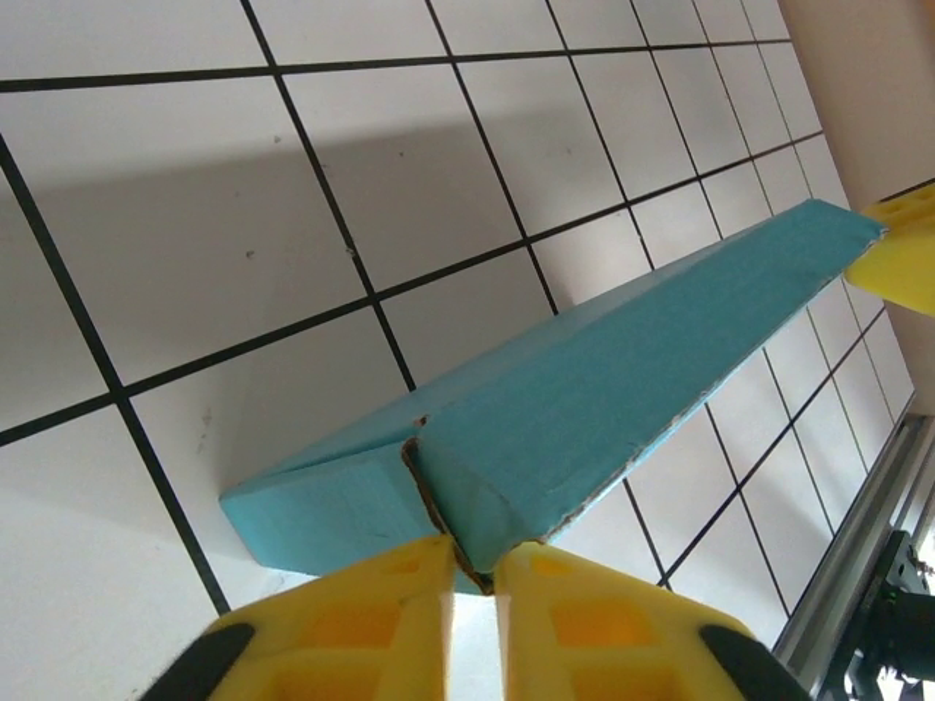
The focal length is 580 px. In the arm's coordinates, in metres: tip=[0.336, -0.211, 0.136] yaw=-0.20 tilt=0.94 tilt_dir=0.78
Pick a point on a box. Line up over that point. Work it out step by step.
Box: pixel (585, 409)
Where the gripper would land: (340, 549)
Gap right in the image ≈ 0.018 m
Gap up in the image ≈ 0.026 m
Image right, in the arm's axes = (cos(yaw), sin(yaw)) = (cos(-0.20), sin(-0.20)) = (0.980, -0.199)
Image up, in the arm's axes = (-sin(yaw), cos(yaw)) = (0.199, 0.980)
Move = gap right × image right + gap up × image up = 0.018 × (0.980, -0.199) + 0.026 × (0.199, 0.980) = (0.023, 0.022) m
Target = tip + move = (0.336, -0.211) + (0.023, 0.022) = (0.359, -0.189) m
Distance to move = √(0.023² + 0.022²) = 0.032 m
Already lined up (within 0.02 m)? 0.032 ≥ 0.02, so no
